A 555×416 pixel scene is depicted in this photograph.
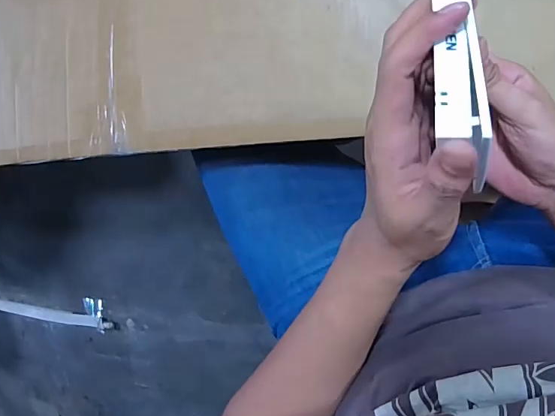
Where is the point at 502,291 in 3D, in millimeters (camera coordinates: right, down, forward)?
(190, 75, 360)

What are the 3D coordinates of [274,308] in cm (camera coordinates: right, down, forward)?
(-0.5, 11.1, 50.3)

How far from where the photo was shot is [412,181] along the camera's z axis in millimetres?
239

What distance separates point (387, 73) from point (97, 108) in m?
0.40

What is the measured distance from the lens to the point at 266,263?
50.3 centimetres

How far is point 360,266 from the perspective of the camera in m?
0.30

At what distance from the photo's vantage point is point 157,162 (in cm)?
137.1

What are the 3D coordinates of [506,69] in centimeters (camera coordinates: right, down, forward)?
(15.7, -9.5, 28.2)

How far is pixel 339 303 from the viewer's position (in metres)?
0.32

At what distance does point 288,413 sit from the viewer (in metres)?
0.36

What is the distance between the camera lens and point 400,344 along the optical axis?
363mm

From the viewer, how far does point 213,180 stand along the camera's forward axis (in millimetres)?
568

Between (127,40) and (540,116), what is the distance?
42.7 cm

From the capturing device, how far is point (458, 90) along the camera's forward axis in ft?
0.64
